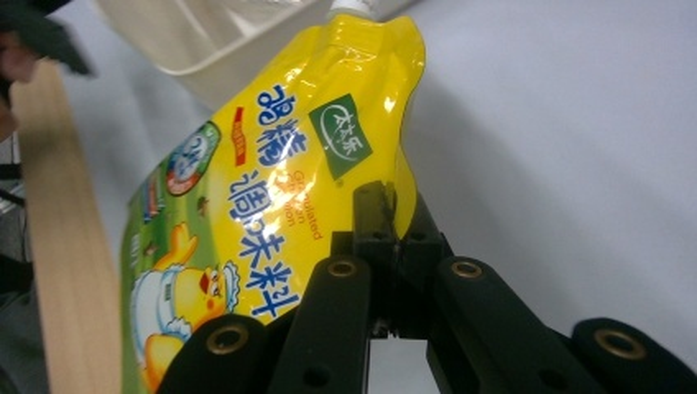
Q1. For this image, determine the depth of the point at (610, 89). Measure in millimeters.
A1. 189 millimeters from the camera.

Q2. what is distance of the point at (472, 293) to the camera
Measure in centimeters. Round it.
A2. The camera is 6 centimeters from the point at (472, 293).

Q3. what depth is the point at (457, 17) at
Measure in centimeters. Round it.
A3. Roughly 23 centimeters.

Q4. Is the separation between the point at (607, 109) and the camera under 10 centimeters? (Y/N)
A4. N

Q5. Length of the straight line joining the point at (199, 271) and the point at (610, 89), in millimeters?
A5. Somewhere around 221 millimeters.

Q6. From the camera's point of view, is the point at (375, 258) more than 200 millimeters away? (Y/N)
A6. N

